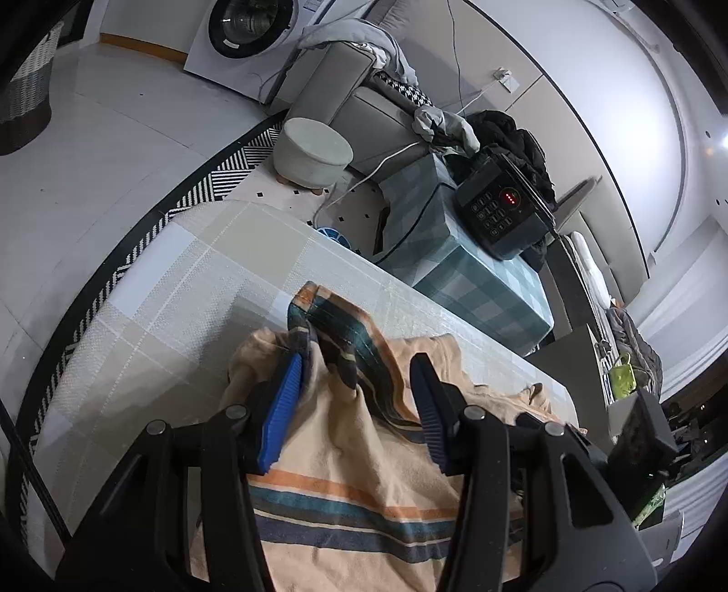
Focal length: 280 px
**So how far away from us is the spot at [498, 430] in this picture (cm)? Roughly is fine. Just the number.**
6

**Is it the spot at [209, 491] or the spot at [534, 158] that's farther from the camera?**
spot at [534, 158]

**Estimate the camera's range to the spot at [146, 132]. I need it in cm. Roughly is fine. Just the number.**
82

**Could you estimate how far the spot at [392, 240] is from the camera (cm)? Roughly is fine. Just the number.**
107

